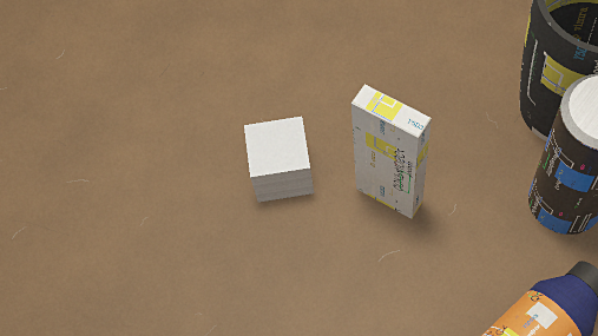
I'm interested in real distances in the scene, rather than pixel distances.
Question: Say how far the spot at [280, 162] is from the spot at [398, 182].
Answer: 8 cm

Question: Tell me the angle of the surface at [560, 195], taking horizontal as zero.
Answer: 90 deg

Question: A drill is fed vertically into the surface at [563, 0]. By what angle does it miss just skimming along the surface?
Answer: 3 deg

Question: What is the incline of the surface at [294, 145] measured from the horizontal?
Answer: 0 deg

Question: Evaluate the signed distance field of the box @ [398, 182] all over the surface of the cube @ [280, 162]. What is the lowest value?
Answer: 3 cm

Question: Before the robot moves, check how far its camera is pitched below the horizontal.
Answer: 63 deg

